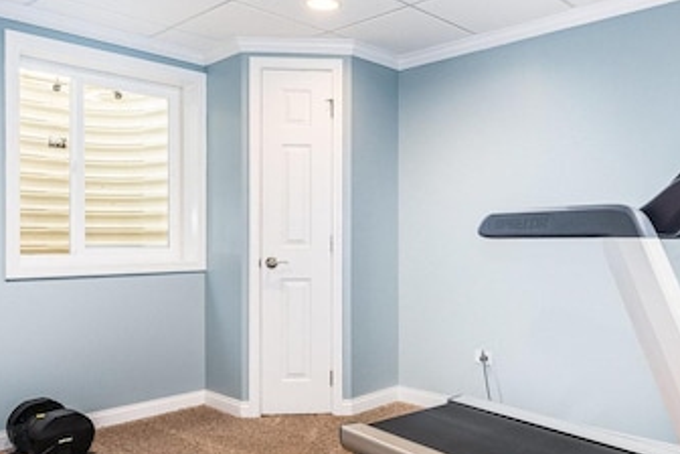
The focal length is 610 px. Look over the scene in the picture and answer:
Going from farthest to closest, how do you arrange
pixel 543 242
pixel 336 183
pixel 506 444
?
pixel 336 183, pixel 543 242, pixel 506 444

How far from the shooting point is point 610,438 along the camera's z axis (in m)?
2.62

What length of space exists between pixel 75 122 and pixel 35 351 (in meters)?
1.34

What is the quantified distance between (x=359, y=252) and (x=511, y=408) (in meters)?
1.40

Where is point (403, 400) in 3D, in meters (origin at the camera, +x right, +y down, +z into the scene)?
(0.45, 1.18, 4.11)

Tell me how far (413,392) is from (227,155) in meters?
1.98

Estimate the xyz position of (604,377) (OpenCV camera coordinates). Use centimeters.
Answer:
(138, 79, 301)

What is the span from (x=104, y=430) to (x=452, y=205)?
2430mm

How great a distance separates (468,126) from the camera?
3.75 m

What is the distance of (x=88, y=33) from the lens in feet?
12.4

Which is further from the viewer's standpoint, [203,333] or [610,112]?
[203,333]

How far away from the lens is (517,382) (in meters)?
3.45

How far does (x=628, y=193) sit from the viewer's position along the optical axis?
2952mm

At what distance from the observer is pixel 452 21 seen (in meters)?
3.46

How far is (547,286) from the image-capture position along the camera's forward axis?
3281mm

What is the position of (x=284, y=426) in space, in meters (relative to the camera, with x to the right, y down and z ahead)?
(-0.31, 1.17, 3.66)

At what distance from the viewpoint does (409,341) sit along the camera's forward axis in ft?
13.5

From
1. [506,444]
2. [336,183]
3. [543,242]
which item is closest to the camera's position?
[506,444]

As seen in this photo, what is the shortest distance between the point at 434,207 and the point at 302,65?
1.23 m

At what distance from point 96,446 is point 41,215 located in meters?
1.35

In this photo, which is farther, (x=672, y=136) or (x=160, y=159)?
(x=160, y=159)

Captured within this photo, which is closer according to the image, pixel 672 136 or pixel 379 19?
pixel 672 136

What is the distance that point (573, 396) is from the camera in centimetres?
316
